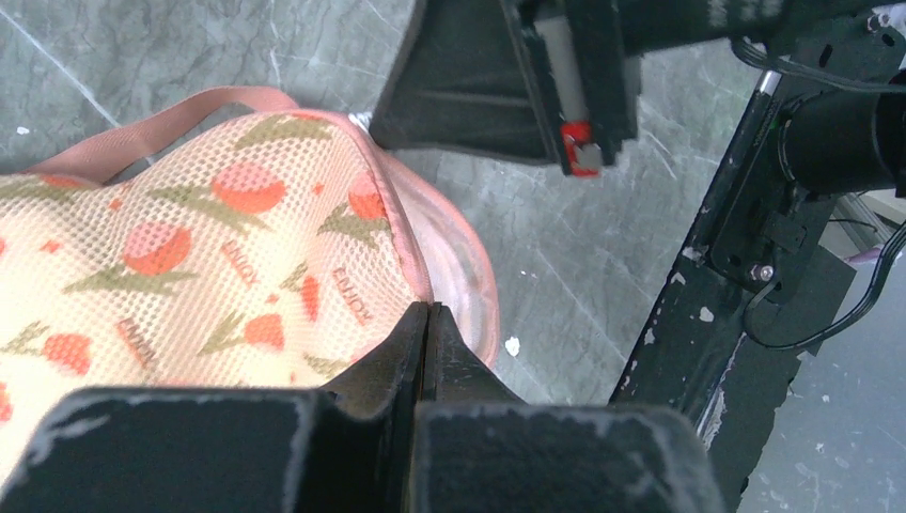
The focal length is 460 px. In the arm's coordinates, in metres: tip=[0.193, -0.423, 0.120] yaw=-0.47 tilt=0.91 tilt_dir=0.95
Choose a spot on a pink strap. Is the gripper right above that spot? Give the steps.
Pink strap: pixel (105, 154)
Going straight down, the gripper lands at: (404, 291)
Error right in the picture ≈ -0.149 m
Error up in the picture ≈ 0.068 m
Picture right, in the arm's axes = (cos(yaw), sin(yaw)) = (cos(-0.47), sin(-0.47)) = (0.892, -0.453)
Picture up, in the arm's axes = (-sin(yaw), cos(yaw)) = (0.453, 0.892)
Move = error right × picture right + error up × picture up = -0.149 × (0.892, -0.453) + 0.068 × (0.453, 0.892) = (-0.102, 0.128) m
Target = tip + move = (0.193, -0.423) + (-0.102, 0.128) = (0.091, -0.295) m
Length of the move = √((-0.102)² + 0.128²) = 0.164 m
Lined up (within 0.02 m)? 0.164 ≥ 0.02, so no
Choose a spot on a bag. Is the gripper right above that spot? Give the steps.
Bag: pixel (228, 271)
Going straight down, the gripper lands at: (404, 291)
Error right in the picture ≈ -0.081 m
Error up in the picture ≈ 0.012 m
Picture right, in the arm's axes = (cos(yaw), sin(yaw)) = (cos(-0.47), sin(-0.47)) = (0.892, -0.453)
Picture up, in the arm's axes = (-sin(yaw), cos(yaw)) = (0.453, 0.892)
Move = error right × picture right + error up × picture up = -0.081 × (0.892, -0.453) + 0.012 × (0.453, 0.892) = (-0.067, 0.047) m
Target = tip + move = (0.193, -0.423) + (-0.067, 0.047) = (0.126, -0.376) m
Length of the move = √((-0.067)² + 0.047²) = 0.082 m
Lined up (within 0.02 m)? 0.082 ≥ 0.02, so no
